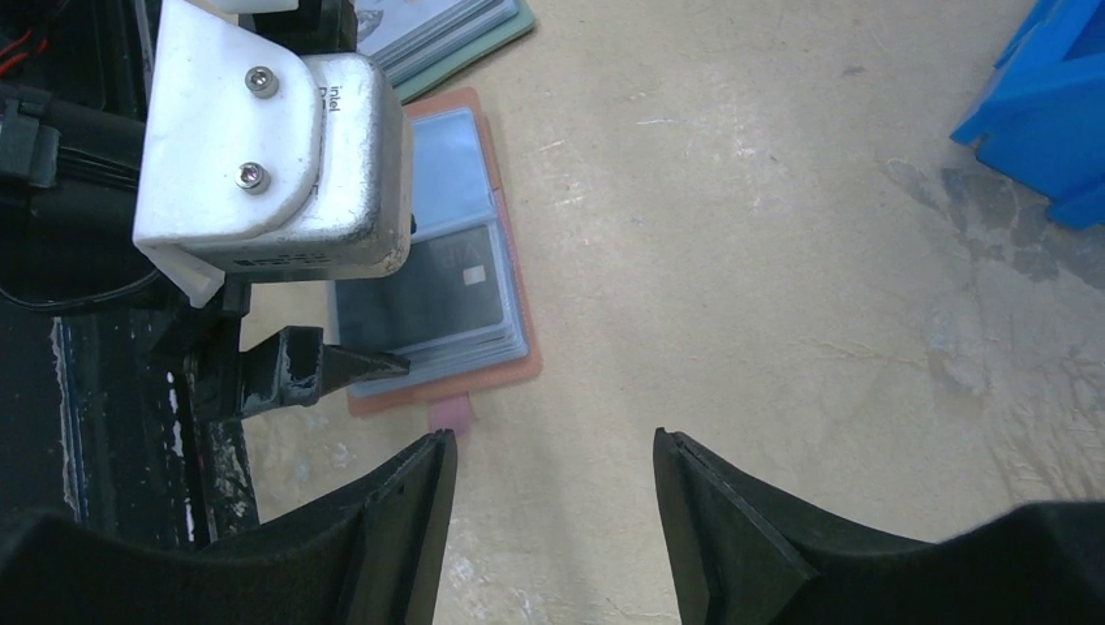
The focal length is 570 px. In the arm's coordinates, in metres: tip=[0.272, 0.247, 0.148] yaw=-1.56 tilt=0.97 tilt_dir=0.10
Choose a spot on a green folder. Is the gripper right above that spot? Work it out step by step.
Green folder: at (516, 26)
Going straight down, the gripper lands at: (594, 413)
Offset right in the picture: about -0.042 m
Offset up in the picture: about 0.213 m
Picture right, in the arm's axes = (cos(yaw), sin(yaw)) = (cos(-1.56), sin(-1.56)) = (0.011, -1.000)
Picture up, in the arm's axes = (-sin(yaw), cos(yaw)) = (1.000, 0.011)
Move = offset right * picture right + offset up * picture up = -0.042 * (0.011, -1.000) + 0.213 * (1.000, 0.011) = (0.213, 0.044) m
Goal = tip + move = (0.272, 0.247) + (0.213, 0.044) = (0.485, 0.291) m
Length of the move = sqrt(0.213^2 + 0.044^2) = 0.217 m
Lined up (within 0.02 m)? 0.217 >= 0.02, so no
